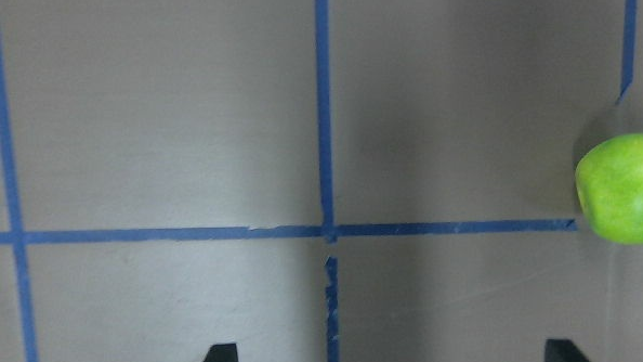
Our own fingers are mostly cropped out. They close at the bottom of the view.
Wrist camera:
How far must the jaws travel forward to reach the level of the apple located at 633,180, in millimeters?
216
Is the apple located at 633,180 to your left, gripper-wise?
no
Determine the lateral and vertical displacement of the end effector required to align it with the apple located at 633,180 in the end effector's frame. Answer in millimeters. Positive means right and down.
(196, -27)
